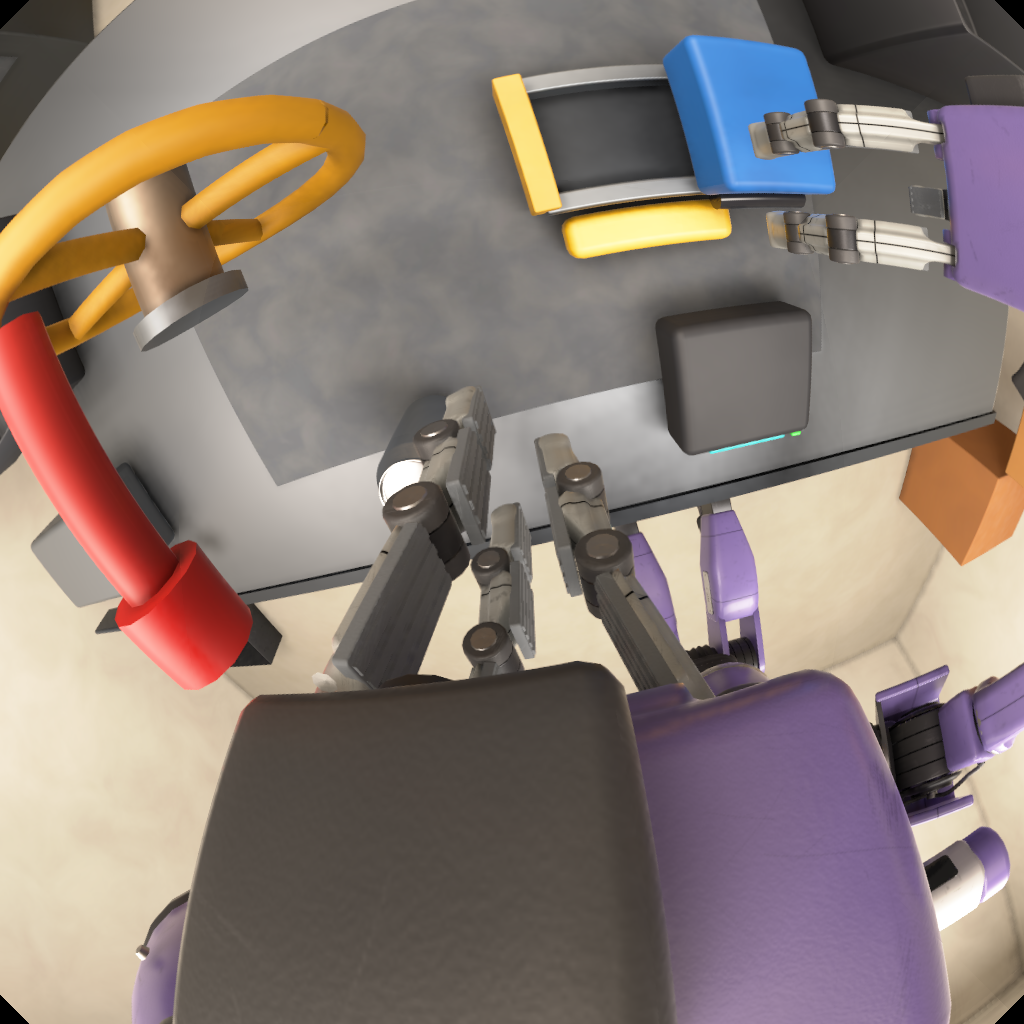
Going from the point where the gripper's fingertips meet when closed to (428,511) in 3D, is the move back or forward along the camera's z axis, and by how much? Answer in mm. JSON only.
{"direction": "back", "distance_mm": 64}

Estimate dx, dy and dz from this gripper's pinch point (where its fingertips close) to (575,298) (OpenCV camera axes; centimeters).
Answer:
(4.7, -16.9, 16.4)

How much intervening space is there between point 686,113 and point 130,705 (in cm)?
270.7

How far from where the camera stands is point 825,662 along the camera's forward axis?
225.6cm

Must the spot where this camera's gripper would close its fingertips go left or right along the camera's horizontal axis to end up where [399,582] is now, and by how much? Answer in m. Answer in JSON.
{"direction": "left", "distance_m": 0.026}

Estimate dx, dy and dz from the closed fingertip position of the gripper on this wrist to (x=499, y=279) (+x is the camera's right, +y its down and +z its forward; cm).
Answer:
(-1.5, -18.0, 15.4)

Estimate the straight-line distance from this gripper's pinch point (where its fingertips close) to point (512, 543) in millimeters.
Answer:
21

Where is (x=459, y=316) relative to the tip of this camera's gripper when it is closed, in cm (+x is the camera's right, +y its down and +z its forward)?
(-4.9, -15.5, 17.2)

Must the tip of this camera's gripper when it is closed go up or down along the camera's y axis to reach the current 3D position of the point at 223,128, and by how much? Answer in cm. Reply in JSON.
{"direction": "up", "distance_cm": 9.6}

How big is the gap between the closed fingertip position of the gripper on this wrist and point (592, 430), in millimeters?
260

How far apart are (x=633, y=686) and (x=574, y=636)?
644 mm

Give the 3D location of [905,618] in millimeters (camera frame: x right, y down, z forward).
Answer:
(2874, 778, 2080)

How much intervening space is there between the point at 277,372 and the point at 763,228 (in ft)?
1.526

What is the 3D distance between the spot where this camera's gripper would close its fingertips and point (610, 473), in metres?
0.287

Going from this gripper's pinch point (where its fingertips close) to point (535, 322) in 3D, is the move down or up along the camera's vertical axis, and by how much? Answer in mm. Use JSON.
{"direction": "up", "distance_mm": 150}

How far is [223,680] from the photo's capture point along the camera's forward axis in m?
2.107

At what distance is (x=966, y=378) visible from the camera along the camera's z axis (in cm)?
32.8

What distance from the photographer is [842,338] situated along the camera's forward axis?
32.5cm

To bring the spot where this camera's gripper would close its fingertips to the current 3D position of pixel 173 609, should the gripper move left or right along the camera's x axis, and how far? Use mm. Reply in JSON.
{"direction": "left", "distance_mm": 111}

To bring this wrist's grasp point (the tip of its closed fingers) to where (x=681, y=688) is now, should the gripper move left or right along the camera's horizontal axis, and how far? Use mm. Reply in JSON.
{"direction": "right", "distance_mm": 17}
